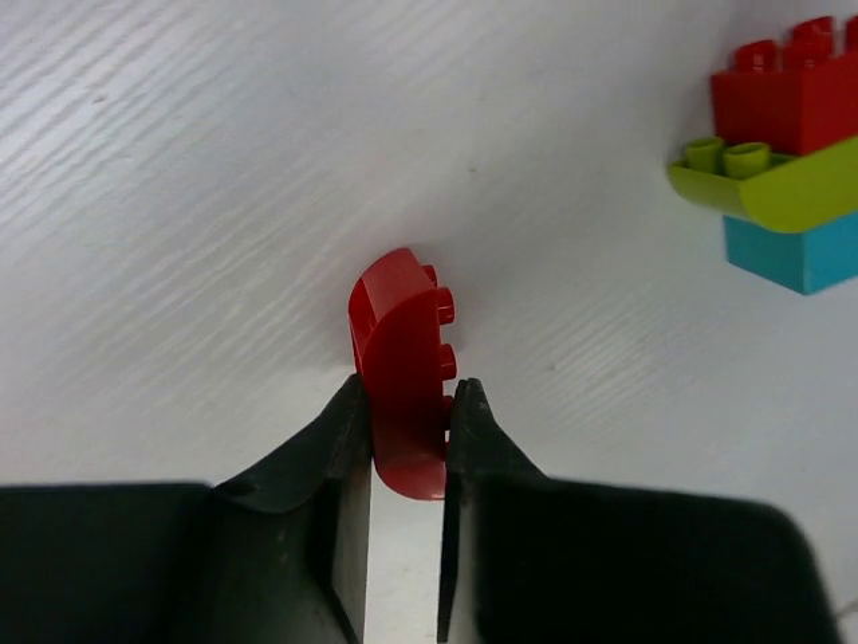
Which way, left or right, should the view swing so the shot moves off the dark red lego @ (787, 97) and onto the red curved lego @ (400, 307)?
left
If the red curved lego @ (400, 307) were in the middle of the frame, which direction, right or left, would the camera turn to put the dark red lego @ (787, 97) there instead?
right
